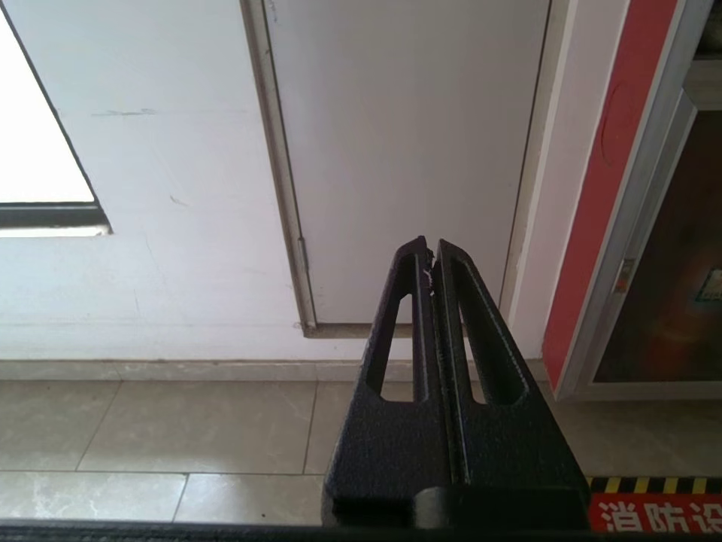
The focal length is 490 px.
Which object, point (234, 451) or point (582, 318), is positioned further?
point (234, 451)

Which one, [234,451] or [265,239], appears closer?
[265,239]

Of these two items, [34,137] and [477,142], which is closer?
[477,142]

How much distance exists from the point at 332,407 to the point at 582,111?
0.995m

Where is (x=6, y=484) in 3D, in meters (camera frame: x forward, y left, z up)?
(1.349, 0.938, -0.567)

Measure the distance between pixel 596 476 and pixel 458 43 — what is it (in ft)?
3.426

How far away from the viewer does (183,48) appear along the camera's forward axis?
0.924 meters

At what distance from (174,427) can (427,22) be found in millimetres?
1228

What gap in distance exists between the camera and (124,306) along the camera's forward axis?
1389 mm

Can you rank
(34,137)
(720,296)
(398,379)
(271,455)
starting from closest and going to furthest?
(720,296)
(34,137)
(271,455)
(398,379)

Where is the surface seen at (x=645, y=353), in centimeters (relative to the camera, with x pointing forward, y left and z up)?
(109.1, -65.4, -18.9)

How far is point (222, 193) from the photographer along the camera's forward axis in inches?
44.19

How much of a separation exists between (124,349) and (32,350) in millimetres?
294

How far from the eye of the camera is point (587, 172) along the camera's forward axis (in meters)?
0.991

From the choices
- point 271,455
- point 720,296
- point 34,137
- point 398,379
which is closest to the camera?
point 720,296

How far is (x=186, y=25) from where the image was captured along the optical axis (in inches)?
35.28

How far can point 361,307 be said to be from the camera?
1.362 m

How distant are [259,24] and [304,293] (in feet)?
2.176

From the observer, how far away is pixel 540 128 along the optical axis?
98.8cm

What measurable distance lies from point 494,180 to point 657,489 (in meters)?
0.834

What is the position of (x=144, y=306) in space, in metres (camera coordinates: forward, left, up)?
(1.383, 0.592, -0.098)

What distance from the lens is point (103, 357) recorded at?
61.01 inches

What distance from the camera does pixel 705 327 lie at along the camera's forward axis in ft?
3.382
